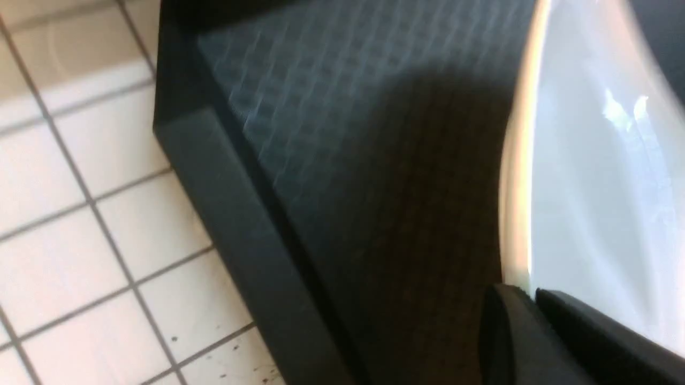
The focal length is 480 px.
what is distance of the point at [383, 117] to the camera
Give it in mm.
roughly 244 mm
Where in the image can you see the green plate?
There isn't a green plate in this view.
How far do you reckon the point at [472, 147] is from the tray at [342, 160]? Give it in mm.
roughly 73 mm
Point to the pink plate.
I don't see the pink plate anywhere in the frame.
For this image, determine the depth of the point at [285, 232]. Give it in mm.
roughly 208 mm
